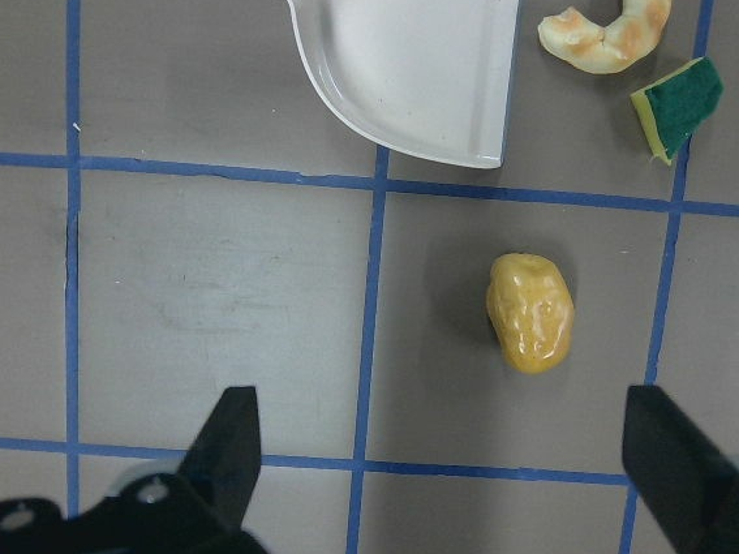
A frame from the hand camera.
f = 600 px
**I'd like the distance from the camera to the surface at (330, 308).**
~495 millimetres

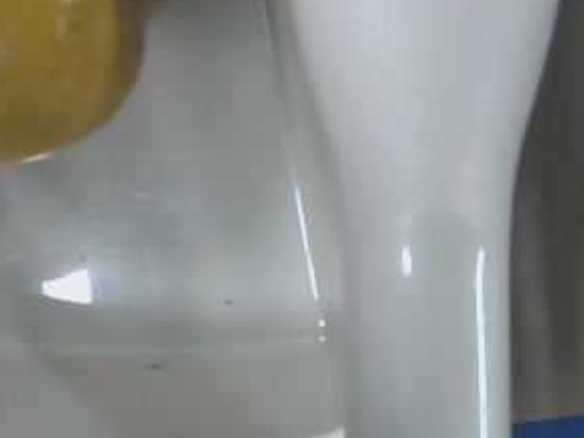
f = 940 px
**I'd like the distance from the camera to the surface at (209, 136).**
~209 millimetres

